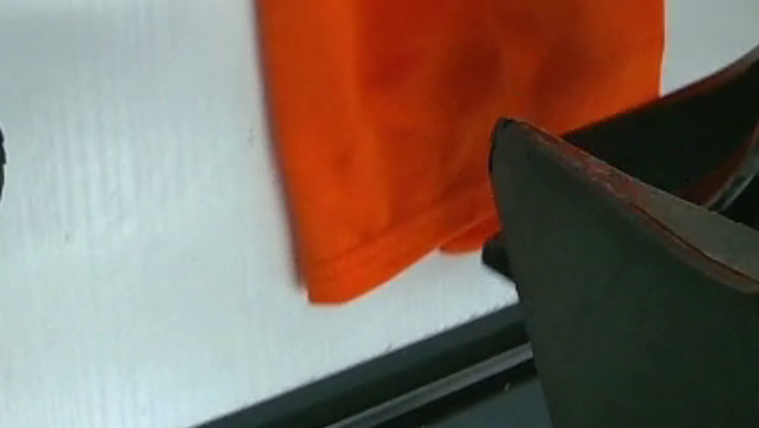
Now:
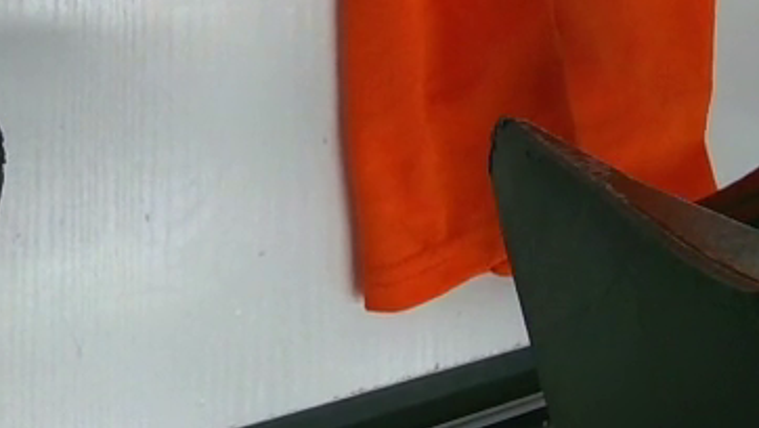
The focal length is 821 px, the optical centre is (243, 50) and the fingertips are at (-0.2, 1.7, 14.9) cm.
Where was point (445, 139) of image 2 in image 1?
[382, 126]
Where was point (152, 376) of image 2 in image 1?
[89, 390]
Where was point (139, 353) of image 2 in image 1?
[73, 370]
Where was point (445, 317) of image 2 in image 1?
[391, 302]
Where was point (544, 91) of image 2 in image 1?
[485, 64]
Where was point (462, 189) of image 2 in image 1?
[401, 177]
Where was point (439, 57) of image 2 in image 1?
[369, 41]
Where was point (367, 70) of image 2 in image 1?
[292, 63]
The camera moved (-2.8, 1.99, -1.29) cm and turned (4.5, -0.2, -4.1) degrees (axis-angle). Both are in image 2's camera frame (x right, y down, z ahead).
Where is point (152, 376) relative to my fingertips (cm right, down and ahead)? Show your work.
Match in image 1: (89, 390)
Lens distortion: small
With the camera's turn undone = (89, 390) rotated by (-4.5, 0.2, 4.1) degrees = (59, 455)
Shift in x = 59 − 152 = -93 px
Pixels from centre = 59 − 243 = -184 px
Depth = (focal length × move right − pixels from centre × move ahead) ÷ shift = (821 × (-2.8) − (-184) × (-1.29)) ÷ (-93) = (-2298.8 − 237.36) ÷ (-93) = -2536.16 ÷ (-93) = 27.3 cm
Right of the camera = (x − centre x) × depth ÷ focal length = (152 − 243) × 27.3 ÷ 821 = -3.0 cm
Down from the camera = (y − centre y) × depth ÷ focal length = (376 − 50) × 27.3 ÷ 821 = 10.8 cm
Offset = (right, down, depth) − fingertips = (-3.0, 10.8, 27.3) − (-0.2, 1.7, 14.9) = (-2.8, 9.1, 12.4) cm
Would the fingertips close on that exact spot? no
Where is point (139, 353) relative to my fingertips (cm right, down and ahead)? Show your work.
Match in image 1: (73, 370)
Lens distortion: small
With the camera's turn undone = (73, 370) rotated by (-4.5, 0.2, 4.1) degrees = (45, 433)
Shift in x = 45 − 139 = -94 px
Pixels from centre = 45 − 243 = -198 px
Depth = (focal length × move right − pixels from centre × move ahead) ÷ shift = (821 × (-2.8) − (-198) × (-1.29)) ÷ (-94) = (-2298.8 − 255.42) ÷ (-94) = -2554.22 ÷ (-94) = 27.2 cm
Right of the camera = (x − centre x) × depth ÷ focal length = (139 − 243) × 27.2 ÷ 821 = -3.4 cm
Down from the camera = (y − centre y) × depth ÷ focal length = (353 − 50) × 27.2 ÷ 821 = 10.0 cm
Offset = (right, down, depth) − fingertips = (-3.4, 10.0, 27.2) − (-0.2, 1.7, 14.9) = (-3.2, 8.3, 12.3) cm
Would the fingertips close on that exact spot? no
